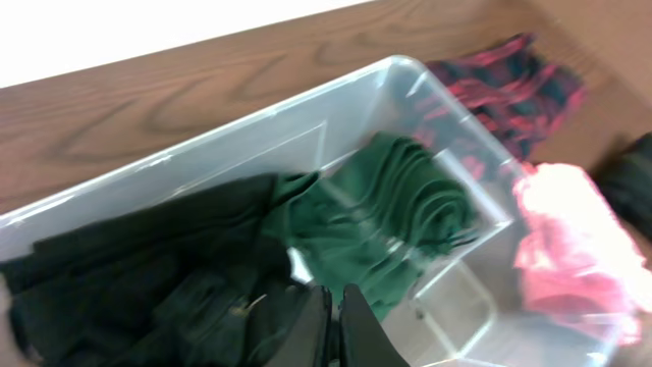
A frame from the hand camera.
<question>Give an estimate of the distance between the point at (466,98) and the point at (44,101). Measure in centimeters. Roughly is fine. Number only.</question>
<answer>49</answer>
<question>Looking at this photo, what's the depth of the point at (392,52) in centimeters? Roughly is fine. Number only.</question>
<answer>52</answer>
<question>Of the two, the point at (29,159) and the point at (466,98), which one is farther back?</question>
<answer>point at (466,98)</answer>
<question>camera distance: the point at (623,87) less than the point at (283,132)? Return a boolean.</question>
<answer>False</answer>
<question>what is distance of the point at (489,319) to the camera
Measure in centimeters. Roughly is fine. Number only.</question>
<answer>35</answer>
<question>depth of the point at (44,101)
Measure in centimeters. Roughly is fine. Number only.</question>
<answer>35</answer>
<question>Length of the straight line joining the point at (489,319) and the point at (29,159) in centimeters? Roughly is fine. Number only.</question>
<answer>49</answer>
